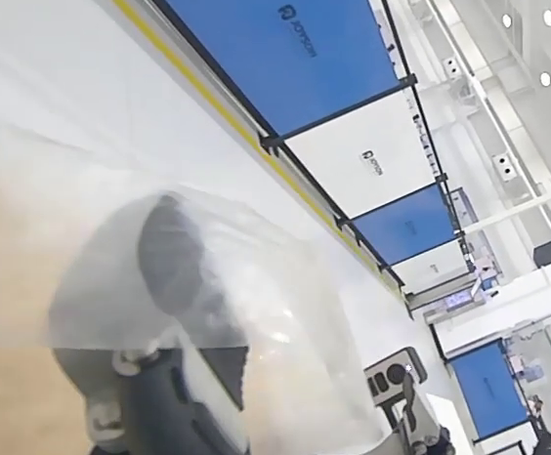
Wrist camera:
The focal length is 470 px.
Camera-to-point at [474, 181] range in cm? About 591 cm.
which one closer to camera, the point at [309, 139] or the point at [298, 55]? It looks like the point at [298, 55] is nearer.
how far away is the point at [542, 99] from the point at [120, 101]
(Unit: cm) The distance is about 604 cm.
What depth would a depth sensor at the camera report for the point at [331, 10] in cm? I'd estimate 249 cm.
